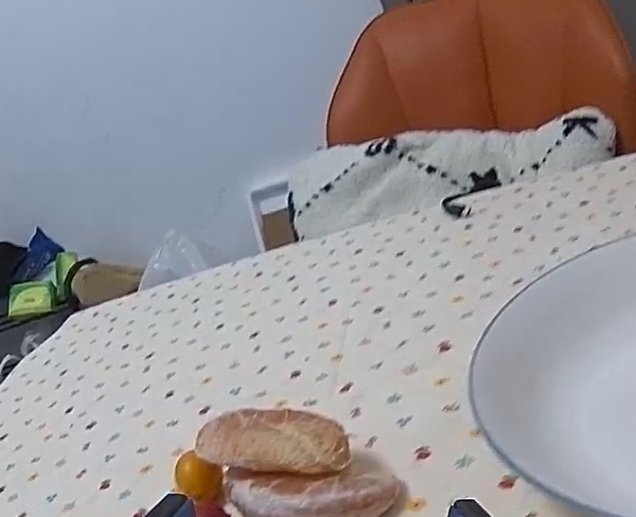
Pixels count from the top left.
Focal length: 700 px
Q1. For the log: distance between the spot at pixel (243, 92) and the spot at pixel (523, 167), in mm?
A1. ~1106 millimeters

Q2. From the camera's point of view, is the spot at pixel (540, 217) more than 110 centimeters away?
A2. No

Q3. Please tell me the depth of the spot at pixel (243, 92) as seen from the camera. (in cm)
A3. ~183.0 centimeters

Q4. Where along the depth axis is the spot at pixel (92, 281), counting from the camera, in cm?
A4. ~186.9 centimeters

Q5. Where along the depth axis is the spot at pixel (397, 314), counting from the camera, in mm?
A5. ~429 millimeters

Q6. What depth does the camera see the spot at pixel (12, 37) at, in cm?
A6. ~183.7 centimeters

